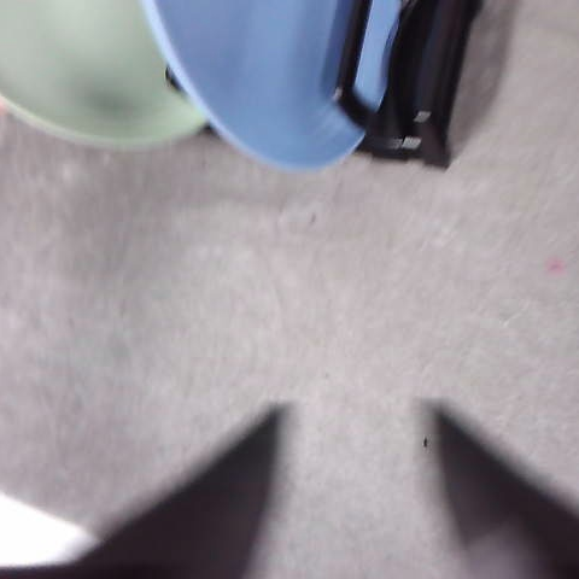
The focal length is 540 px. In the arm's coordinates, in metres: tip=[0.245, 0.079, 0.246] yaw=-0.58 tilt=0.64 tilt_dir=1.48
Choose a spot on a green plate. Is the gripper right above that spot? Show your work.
Green plate: pixel (69, 72)
Spot straight below the gripper: (471, 401)
Gap right in the picture ~ -0.229 m
Gap up in the picture ~ 0.197 m
Picture right, in the arm's axes = (cos(yaw), sin(yaw)) = (cos(-0.58), sin(-0.58)) = (0.836, -0.548)
Picture up, in the arm's axes = (-sin(yaw), cos(yaw)) = (0.548, 0.836)
Move = gap right * picture right + gap up * picture up = -0.229 * (0.836, -0.548) + 0.197 * (0.548, 0.836) = (-0.083, 0.290) m
Goal = tip + move = (0.245, 0.079) + (-0.083, 0.290) = (0.162, 0.369) m
Length of the move = sqrt((-0.083)**2 + 0.290**2) = 0.302 m
Lined up (within 0.02 m)? 0.302 >= 0.02, so no
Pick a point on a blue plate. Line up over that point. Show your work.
Blue plate: pixel (262, 72)
Spot straight below the gripper: (471, 401)
Gap right in the picture ~ -0.083 m
Gap up in the picture ~ 0.158 m
Picture right, in the arm's axes = (cos(yaw), sin(yaw)) = (cos(-0.58), sin(-0.58)) = (0.836, -0.548)
Picture up, in the arm's axes = (-sin(yaw), cos(yaw)) = (0.548, 0.836)
Move = gap right * picture right + gap up * picture up = -0.083 * (0.836, -0.548) + 0.158 * (0.548, 0.836) = (0.017, 0.178) m
Goal = tip + move = (0.245, 0.079) + (0.017, 0.178) = (0.262, 0.257) m
Length of the move = sqrt(0.017**2 + 0.178**2) = 0.179 m
Lined up before the move (within 0.02 m)? 0.179 >= 0.02, so no
